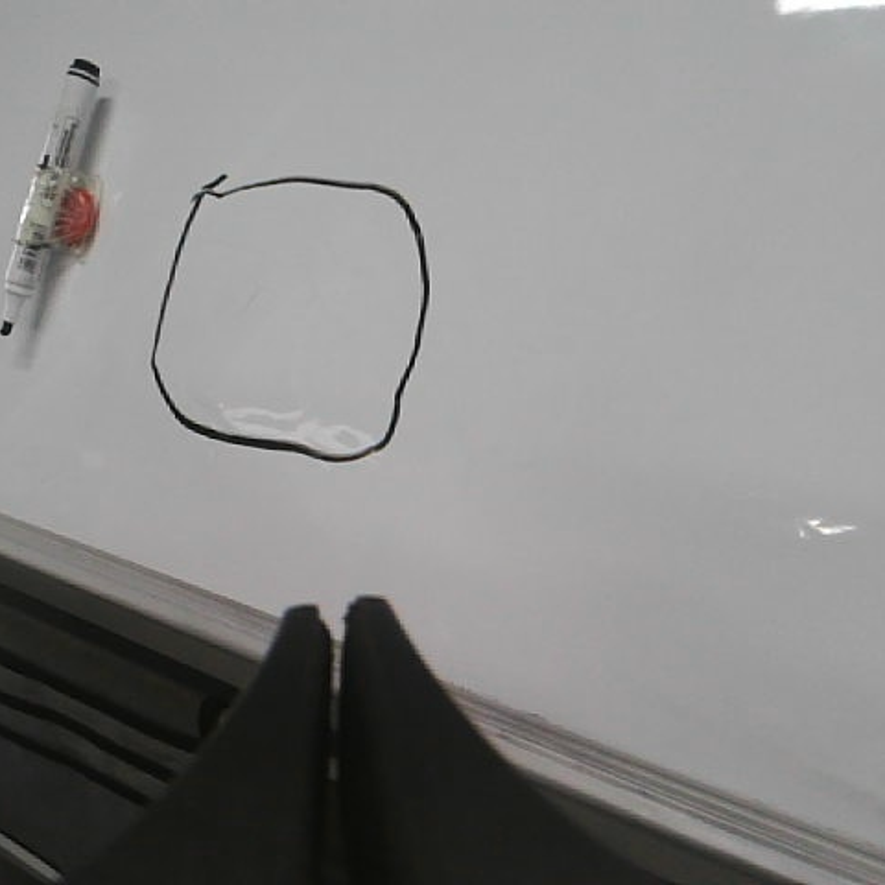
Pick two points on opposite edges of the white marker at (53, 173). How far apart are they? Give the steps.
Physical span ≈ 13.8 cm
Opposite edges: (8, 332), (86, 61)
Span in the image = √((86 − 8)² + (332 − 61)²) = 282 px
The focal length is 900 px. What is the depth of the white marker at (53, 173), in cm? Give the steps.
Depth = focal length × physical span / span in the image = 900 × 13.8 / 282 = 44.0 cm
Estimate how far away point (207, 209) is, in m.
0.417
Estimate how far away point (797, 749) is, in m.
0.273
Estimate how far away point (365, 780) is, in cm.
8.6
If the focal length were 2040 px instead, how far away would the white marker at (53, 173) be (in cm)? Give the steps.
Depth = focal length × physical span / span in the image = 2040 × 13.8 / 282 = 99.8 cm
